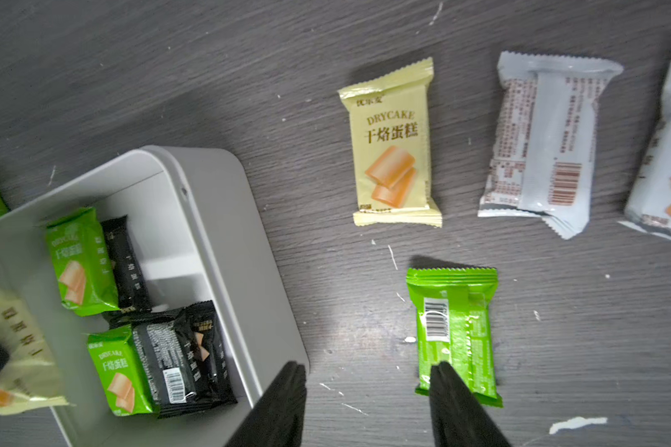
If this photo were flipped upside down, would the green packet @ (456, 335) appear below the yellow packet @ (391, 144)?
(A) yes (B) no
(B) no
If I add a logo on one half, which half makes it overlap the part of the box @ (229, 231), left or right?
(A) left (B) right
(A) left
Reading the image line by line, starting at the top like a page of text, which of the yellow packet @ (391, 144) or the green packet @ (456, 335) comes earlier?
(A) the green packet (B) the yellow packet
(B) the yellow packet
